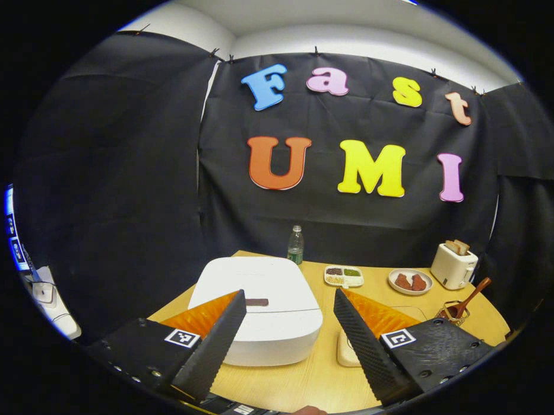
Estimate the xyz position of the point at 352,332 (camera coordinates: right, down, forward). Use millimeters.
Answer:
(45, 92, 89)

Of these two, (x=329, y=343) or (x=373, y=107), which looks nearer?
(x=329, y=343)

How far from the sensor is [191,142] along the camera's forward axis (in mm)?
982

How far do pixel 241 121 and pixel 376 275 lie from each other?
1.177m

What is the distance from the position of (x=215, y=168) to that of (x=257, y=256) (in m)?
0.653

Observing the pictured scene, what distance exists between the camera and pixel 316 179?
96.5 cm

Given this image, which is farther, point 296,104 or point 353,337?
point 296,104

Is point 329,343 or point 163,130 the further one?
point 163,130

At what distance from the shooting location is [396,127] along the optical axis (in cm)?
80.1

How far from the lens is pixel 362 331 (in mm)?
76

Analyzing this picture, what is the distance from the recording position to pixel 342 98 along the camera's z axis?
2.872 ft

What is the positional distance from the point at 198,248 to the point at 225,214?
294 millimetres

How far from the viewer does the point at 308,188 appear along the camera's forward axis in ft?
3.211

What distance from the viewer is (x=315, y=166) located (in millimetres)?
961

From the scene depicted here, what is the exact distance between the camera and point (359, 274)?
25.84 inches

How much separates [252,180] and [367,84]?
0.979m

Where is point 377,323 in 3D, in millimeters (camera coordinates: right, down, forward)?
(56, 77, 78)
